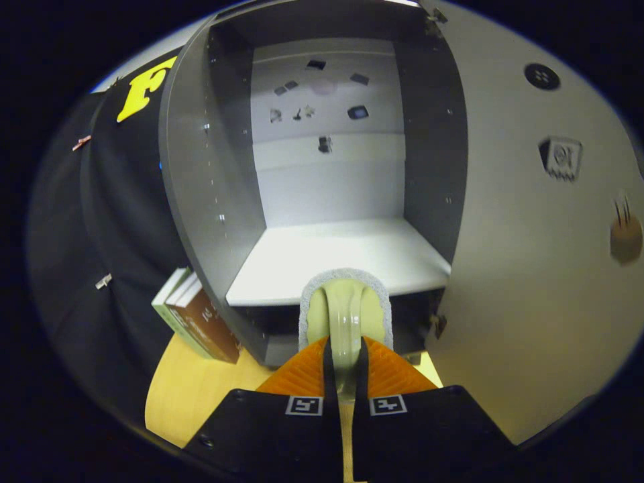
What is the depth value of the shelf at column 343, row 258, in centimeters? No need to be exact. Around 34 centimeters.
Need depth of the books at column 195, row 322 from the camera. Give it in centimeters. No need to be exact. It's roughly 36 centimeters from the lens.
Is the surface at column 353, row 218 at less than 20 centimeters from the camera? No
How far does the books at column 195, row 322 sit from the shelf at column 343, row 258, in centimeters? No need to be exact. I get 33 centimeters.
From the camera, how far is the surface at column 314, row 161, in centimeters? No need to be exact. Looks like 45 centimeters.
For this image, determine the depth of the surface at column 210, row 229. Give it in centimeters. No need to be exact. That's 28 centimeters.
